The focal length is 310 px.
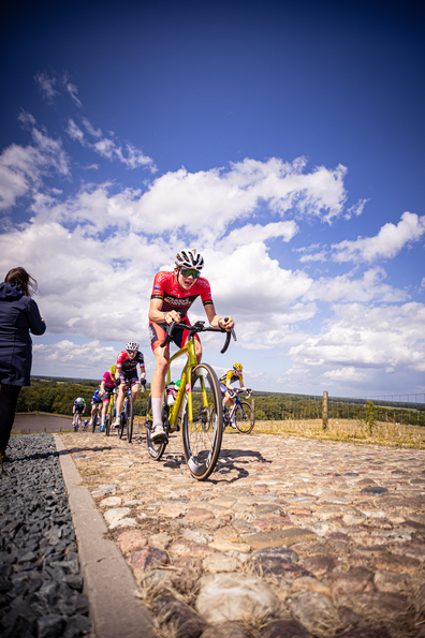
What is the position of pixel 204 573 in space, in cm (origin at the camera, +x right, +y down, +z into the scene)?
(-4, 128, 153)

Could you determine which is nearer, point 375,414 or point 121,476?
point 121,476

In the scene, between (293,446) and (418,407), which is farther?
(418,407)

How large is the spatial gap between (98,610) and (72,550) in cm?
69

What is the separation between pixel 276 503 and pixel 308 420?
39.6 ft

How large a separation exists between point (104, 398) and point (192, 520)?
1049 centimetres

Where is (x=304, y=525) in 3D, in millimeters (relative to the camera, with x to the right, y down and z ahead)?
(637, 1442, 2119)

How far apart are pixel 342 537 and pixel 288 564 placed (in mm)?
565

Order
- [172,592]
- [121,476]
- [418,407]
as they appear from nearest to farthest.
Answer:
1. [172,592]
2. [121,476]
3. [418,407]

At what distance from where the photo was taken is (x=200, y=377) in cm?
382

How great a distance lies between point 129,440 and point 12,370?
178 inches

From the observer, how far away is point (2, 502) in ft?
8.63

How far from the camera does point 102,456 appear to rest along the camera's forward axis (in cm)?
555

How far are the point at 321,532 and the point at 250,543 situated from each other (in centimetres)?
50

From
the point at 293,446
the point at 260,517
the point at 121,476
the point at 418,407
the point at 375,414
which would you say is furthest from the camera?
the point at 418,407

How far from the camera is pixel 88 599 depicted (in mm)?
1313

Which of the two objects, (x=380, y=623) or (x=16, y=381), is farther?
(x=16, y=381)

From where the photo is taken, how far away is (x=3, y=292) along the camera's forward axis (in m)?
4.45

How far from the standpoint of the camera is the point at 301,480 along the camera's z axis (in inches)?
141

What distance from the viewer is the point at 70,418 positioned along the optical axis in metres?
39.3

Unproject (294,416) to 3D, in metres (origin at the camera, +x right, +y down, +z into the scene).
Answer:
(4.46, 5.33, 16.59)

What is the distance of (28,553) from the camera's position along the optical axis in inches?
66.6

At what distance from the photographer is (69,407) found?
5550cm
